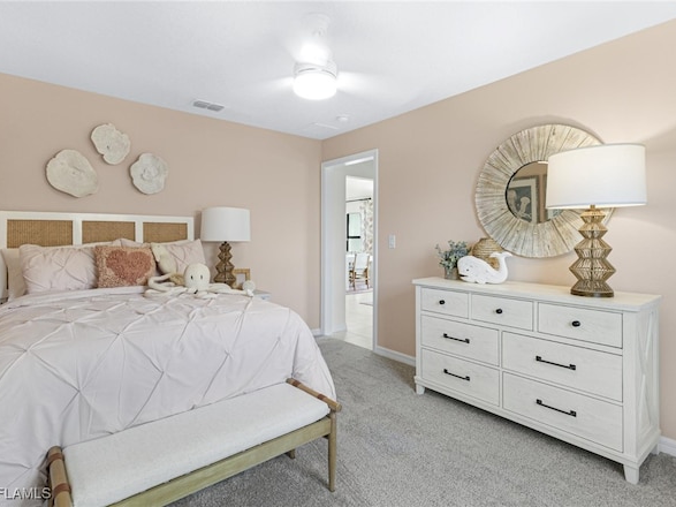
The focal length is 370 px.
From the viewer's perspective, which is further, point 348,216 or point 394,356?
point 348,216

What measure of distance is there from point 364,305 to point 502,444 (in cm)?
443

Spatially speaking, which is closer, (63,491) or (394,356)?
(63,491)

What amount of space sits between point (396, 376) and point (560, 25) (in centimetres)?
269

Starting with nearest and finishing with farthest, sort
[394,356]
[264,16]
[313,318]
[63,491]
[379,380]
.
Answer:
1. [63,491]
2. [264,16]
3. [379,380]
4. [394,356]
5. [313,318]

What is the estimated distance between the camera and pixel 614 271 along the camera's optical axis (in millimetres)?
1983

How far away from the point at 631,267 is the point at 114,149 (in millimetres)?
3889

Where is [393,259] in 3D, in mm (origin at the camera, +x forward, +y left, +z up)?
(3655, -550, -64)

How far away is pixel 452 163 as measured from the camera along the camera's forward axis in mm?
3130

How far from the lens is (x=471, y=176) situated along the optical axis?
2.99 metres

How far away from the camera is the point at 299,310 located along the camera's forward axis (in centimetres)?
438

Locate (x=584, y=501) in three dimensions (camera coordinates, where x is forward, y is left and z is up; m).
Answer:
(1.66, -1.11, -1.12)

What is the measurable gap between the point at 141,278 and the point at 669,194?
3371mm

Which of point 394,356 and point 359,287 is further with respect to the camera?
point 359,287

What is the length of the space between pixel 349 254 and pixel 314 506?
764 cm

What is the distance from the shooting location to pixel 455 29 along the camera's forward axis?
210 cm

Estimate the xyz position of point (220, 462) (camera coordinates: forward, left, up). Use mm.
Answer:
(1402, 450, -801)

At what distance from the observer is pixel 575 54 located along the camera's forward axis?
2.36m

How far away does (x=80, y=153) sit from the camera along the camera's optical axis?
299cm

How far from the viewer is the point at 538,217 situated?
2542 millimetres

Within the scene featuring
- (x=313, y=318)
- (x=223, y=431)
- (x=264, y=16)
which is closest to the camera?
(x=223, y=431)

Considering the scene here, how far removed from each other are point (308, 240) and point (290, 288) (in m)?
0.62

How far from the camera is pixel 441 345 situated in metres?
2.66
